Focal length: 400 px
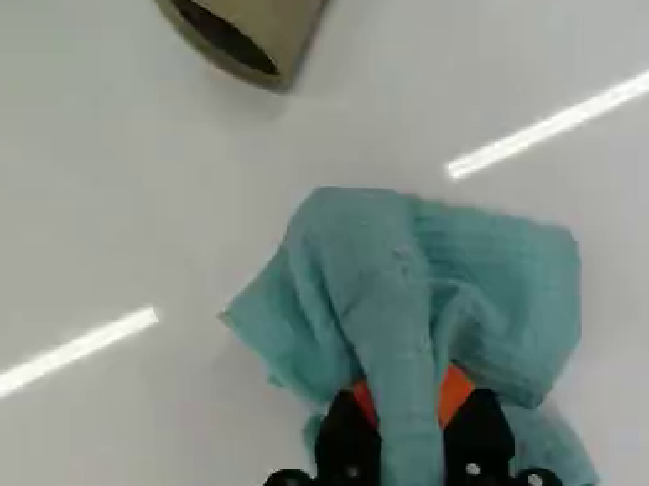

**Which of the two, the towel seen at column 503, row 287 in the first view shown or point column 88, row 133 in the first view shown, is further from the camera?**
Point column 88, row 133 in the first view shown.

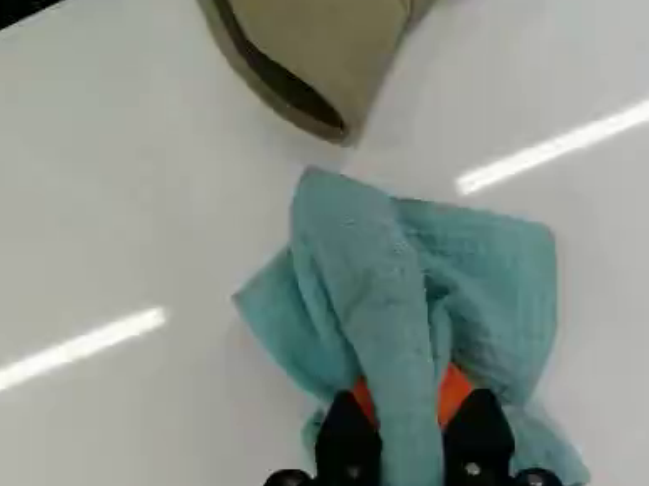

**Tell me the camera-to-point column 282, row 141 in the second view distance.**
262 mm.

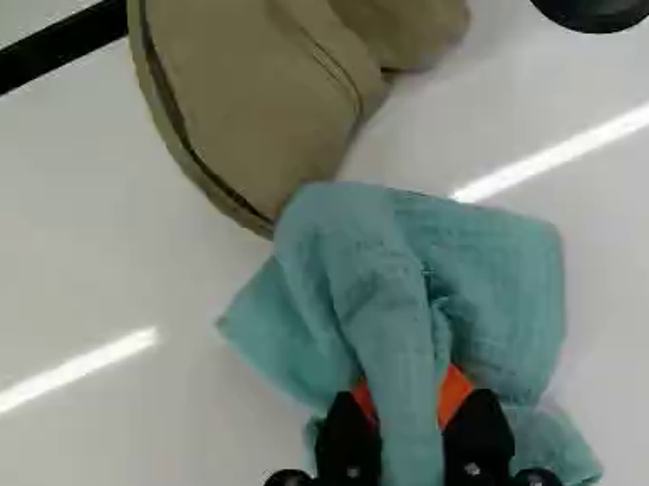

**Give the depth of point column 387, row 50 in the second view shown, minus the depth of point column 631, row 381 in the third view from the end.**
72 mm.

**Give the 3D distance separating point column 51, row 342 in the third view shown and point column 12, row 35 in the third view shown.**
202 mm.

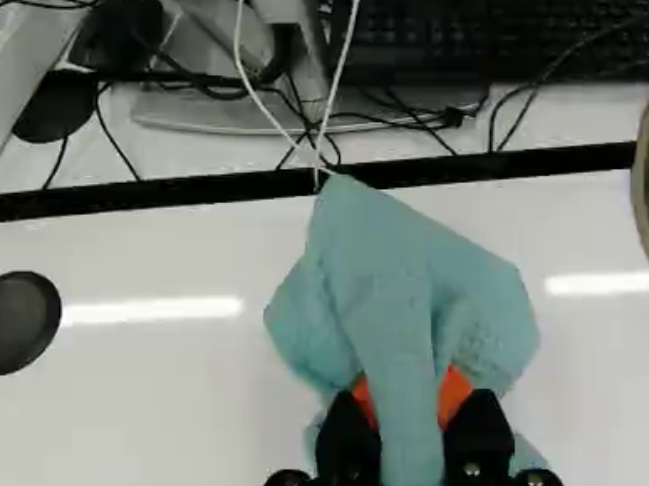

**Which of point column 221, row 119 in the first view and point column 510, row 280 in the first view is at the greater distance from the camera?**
Point column 221, row 119 in the first view.

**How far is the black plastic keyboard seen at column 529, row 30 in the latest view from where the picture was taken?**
378 mm.

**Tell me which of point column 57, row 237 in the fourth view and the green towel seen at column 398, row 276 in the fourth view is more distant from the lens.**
Point column 57, row 237 in the fourth view.

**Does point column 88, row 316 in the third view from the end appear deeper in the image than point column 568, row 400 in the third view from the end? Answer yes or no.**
Yes.

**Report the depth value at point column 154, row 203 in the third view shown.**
262 mm.

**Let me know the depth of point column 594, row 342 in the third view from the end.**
186 mm.

